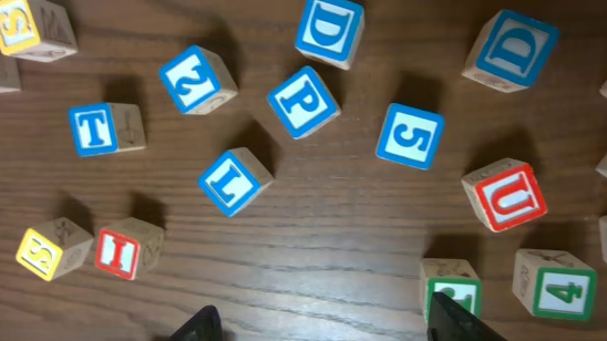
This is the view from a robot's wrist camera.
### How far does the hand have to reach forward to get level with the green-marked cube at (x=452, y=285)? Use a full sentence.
The gripper's remaining advance to be level with the green-marked cube at (x=452, y=285) is 9.6 cm.

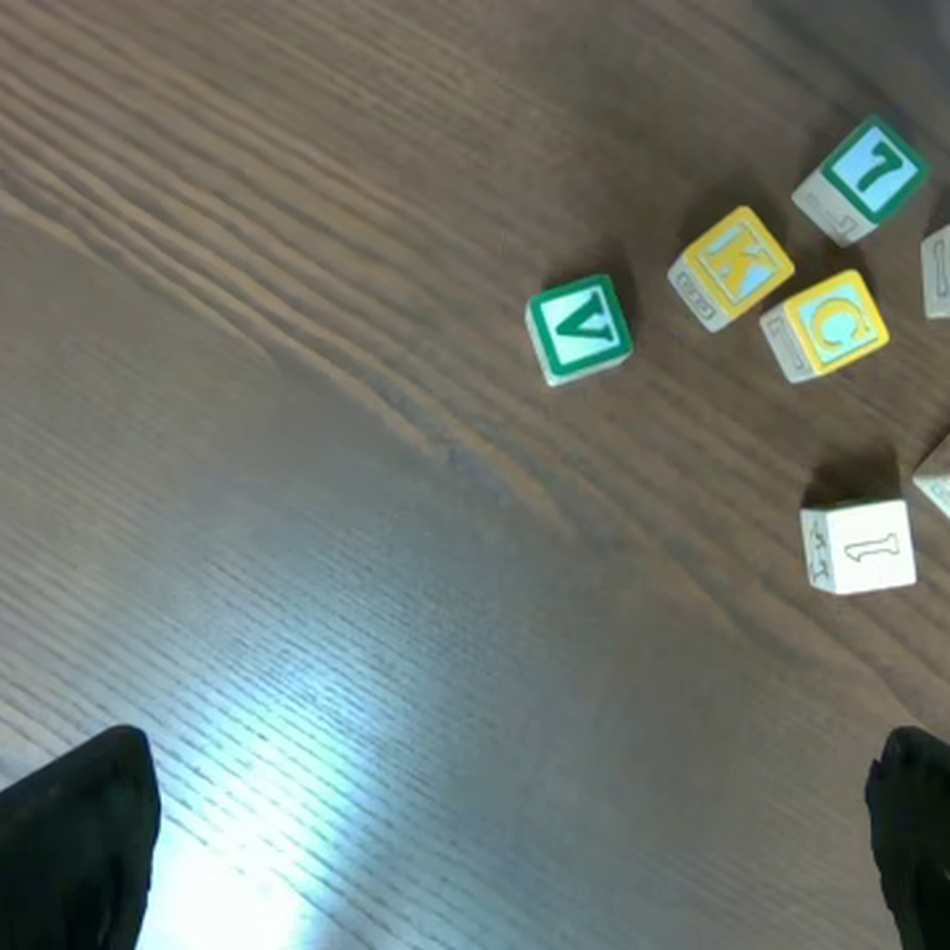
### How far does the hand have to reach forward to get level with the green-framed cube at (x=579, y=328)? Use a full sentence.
The gripper's remaining advance to be level with the green-framed cube at (x=579, y=328) is 22.3 cm.

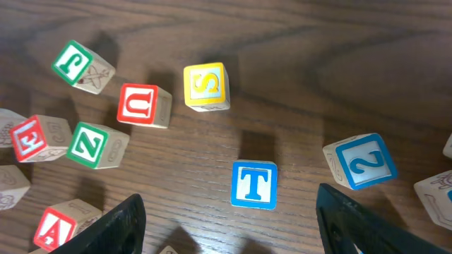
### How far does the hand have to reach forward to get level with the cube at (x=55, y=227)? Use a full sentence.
The gripper's remaining advance to be level with the cube at (x=55, y=227) is 5.2 cm.

